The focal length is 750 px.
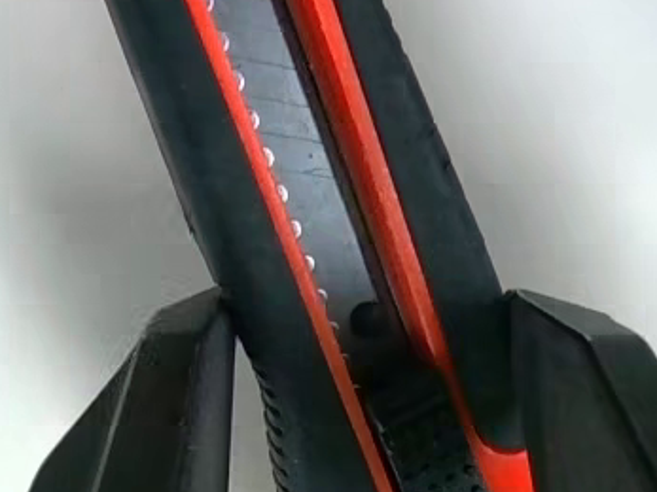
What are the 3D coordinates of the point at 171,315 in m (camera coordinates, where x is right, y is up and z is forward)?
(-0.019, -0.008, 0.091)

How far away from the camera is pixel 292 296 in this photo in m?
0.096

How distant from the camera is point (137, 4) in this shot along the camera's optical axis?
9.4 cm

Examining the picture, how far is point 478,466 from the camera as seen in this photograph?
0.331 ft

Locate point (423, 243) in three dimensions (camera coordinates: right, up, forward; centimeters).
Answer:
(1.2, 0.0, 9.8)

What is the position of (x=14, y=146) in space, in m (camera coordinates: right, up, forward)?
(-0.054, 0.017, 0.128)

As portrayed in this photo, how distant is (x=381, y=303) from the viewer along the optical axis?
0.099 metres

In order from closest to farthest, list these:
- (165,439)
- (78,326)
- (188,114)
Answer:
(165,439), (188,114), (78,326)

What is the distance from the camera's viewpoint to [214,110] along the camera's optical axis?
0.094 meters

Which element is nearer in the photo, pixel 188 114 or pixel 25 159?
pixel 188 114

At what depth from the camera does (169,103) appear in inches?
3.72

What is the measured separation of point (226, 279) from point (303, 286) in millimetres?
10

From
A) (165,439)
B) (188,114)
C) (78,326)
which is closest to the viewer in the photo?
(165,439)

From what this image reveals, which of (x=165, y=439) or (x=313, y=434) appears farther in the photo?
(x=313, y=434)

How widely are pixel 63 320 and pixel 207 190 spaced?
5.0 cm

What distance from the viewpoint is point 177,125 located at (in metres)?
0.095

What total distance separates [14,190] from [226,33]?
56 millimetres

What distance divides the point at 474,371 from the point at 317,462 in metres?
0.024

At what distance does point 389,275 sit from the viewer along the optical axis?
0.099m

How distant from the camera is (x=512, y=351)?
10.1 centimetres

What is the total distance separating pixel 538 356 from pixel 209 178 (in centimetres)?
4.6

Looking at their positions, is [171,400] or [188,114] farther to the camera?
[188,114]

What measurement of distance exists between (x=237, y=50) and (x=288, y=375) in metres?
0.042
